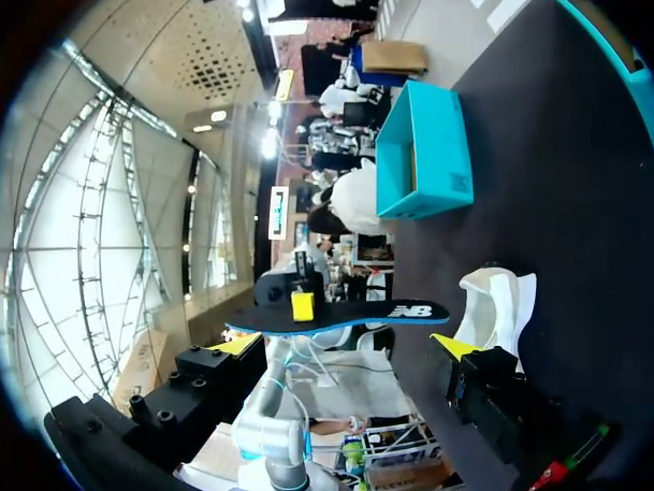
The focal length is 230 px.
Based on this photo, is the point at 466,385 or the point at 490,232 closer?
the point at 466,385

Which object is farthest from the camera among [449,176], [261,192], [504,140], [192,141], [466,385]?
[261,192]

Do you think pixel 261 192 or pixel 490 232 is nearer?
pixel 490 232

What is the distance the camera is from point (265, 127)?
5.849m

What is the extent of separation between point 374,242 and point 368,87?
7.622ft

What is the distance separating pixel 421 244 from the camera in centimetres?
69.3

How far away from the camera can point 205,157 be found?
18.346 ft

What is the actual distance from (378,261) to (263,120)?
5.463 metres

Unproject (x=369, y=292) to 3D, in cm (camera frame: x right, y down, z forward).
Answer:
(29.0, 32.1, 149.4)

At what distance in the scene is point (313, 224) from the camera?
57.56 inches

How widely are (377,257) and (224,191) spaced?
5.380 meters

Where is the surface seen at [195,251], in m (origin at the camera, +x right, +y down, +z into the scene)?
(-3.703, 0.140, 5.617)

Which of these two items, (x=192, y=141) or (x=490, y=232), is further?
(x=192, y=141)

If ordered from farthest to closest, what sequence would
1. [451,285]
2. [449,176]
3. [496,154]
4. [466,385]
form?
[451,285] → [449,176] → [496,154] → [466,385]

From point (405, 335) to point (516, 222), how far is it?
63.9cm

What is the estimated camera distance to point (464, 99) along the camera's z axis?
38.6cm

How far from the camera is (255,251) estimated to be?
724.9cm

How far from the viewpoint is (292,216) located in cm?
670.3

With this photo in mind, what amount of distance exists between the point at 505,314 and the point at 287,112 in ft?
21.713

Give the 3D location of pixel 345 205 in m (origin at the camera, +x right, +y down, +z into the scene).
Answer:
(0.102, -0.227, 1.276)

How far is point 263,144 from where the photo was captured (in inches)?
241.62

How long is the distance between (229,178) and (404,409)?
6960 mm

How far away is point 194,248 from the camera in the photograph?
18.304 feet
